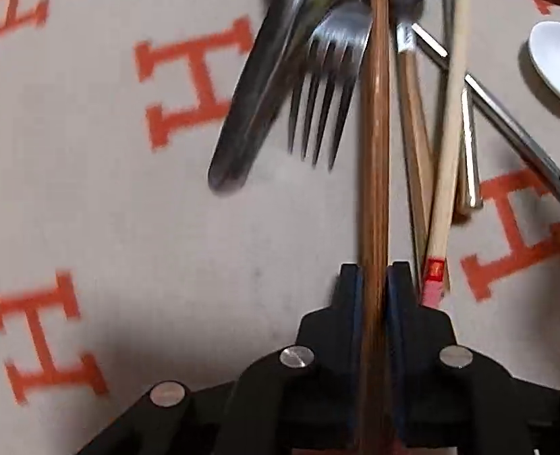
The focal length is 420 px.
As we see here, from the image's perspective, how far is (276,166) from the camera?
0.451ft

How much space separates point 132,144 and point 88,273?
4.8 cm

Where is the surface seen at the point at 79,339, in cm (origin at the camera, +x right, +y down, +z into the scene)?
(-7.2, 4.0, 13.2)

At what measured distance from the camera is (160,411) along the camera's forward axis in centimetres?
7.2

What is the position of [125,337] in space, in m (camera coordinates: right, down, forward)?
(-0.053, 0.038, 0.132)

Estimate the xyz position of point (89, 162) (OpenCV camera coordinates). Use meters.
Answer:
(-0.070, -0.021, 0.139)

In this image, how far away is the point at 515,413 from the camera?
0.06 m

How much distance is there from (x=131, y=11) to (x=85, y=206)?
0.08 metres

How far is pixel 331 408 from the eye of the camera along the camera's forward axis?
2.95 inches

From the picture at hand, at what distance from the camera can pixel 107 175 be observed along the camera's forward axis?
0.455 ft

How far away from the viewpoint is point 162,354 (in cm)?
13.1

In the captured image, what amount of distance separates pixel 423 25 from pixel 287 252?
0.10m

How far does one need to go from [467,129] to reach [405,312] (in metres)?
0.07

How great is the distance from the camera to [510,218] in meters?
0.13

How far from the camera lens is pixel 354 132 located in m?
0.14

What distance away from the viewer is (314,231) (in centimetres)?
13.5

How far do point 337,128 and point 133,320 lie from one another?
0.312 ft

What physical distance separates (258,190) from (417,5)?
98 mm
